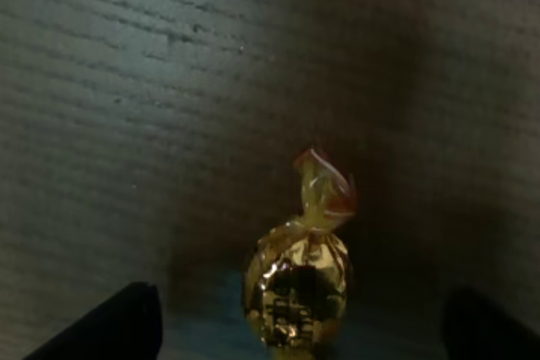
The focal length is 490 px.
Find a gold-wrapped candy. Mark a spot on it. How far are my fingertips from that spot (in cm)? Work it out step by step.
Where the fingertips would meet: pixel (310, 287), depth ≈ 9.9 cm
Gold-wrapped candy: pixel (298, 286), depth ≈ 8.5 cm
Forward = object depth - fingertip depth = 8.5 - 9.9 = -1.4 cm
Right of the fingertips ≈ -0.2 cm
Down from the fingertips ≈ -0.5 cm
Distance = √(forward² + right² + down²) = √((-1.4)² + (-0.2)² + (-0.5)²) = 1.5 cm
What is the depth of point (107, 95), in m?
0.101
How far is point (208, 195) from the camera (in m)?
0.105
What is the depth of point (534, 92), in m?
0.100
